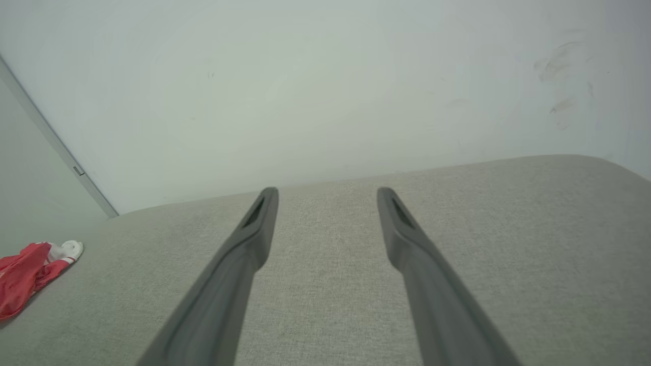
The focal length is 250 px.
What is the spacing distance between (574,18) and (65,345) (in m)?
0.947

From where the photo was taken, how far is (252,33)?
21.44 inches

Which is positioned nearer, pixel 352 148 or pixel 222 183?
pixel 352 148

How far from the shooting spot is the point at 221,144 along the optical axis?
27.27 inches

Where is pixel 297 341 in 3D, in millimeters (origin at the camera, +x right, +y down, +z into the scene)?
(-24, 150, 225)

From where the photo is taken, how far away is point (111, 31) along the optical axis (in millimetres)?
597

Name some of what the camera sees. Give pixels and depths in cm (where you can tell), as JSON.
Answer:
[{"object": "garment", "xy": [30, 275]}, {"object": "dark vertical strip", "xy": [56, 148], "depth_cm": 79.3}]

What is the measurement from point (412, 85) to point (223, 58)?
0.439 meters

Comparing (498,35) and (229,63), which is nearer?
(498,35)

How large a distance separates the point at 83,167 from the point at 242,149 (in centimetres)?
64.8

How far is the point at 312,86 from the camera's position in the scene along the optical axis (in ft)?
1.880

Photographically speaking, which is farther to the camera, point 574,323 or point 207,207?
point 207,207

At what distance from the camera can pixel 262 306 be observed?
26.5 centimetres

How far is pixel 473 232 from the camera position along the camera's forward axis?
28.3 cm

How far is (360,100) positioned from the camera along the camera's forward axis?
569 millimetres

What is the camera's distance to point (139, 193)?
2.817ft

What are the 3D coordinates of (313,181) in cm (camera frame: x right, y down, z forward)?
(-2.8, 0.4, 69.4)

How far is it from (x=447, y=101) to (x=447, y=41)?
0.390 ft
